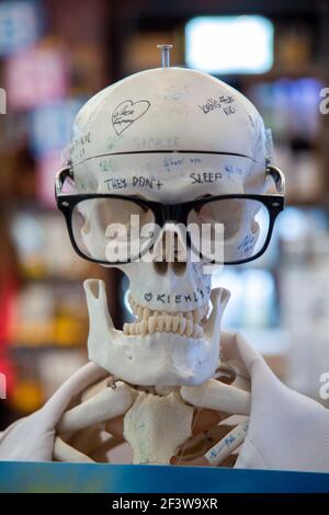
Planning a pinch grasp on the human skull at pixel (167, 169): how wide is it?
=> Approximately 11.5 cm.
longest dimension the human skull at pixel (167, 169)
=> I'd guess 20.5 cm.
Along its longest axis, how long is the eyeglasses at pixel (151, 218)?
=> Estimated 13.8 cm.
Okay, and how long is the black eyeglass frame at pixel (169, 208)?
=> Looks like 14.4 cm.
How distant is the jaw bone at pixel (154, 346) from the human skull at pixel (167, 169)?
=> Close to 11.4 cm.
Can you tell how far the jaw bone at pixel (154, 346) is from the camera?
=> Looks like 84.4 cm.
